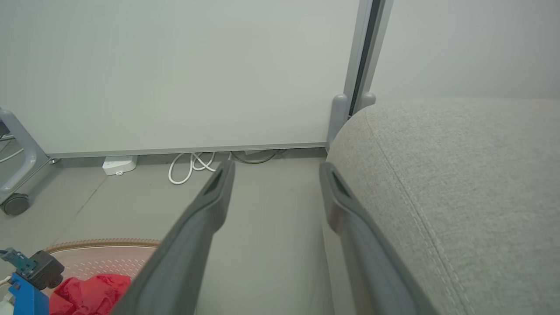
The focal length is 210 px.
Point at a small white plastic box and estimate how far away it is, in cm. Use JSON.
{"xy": [119, 165], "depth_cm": 68.9}
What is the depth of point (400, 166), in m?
0.22
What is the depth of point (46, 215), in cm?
57.2
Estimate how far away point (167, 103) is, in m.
0.57
